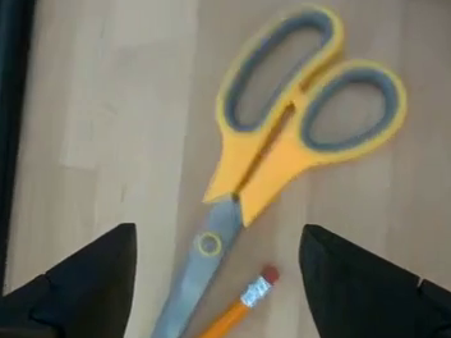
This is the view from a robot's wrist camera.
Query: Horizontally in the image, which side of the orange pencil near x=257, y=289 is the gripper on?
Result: Left
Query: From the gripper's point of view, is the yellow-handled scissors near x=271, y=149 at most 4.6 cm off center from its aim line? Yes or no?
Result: Yes
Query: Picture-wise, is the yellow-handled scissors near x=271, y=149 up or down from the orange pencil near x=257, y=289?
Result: Up
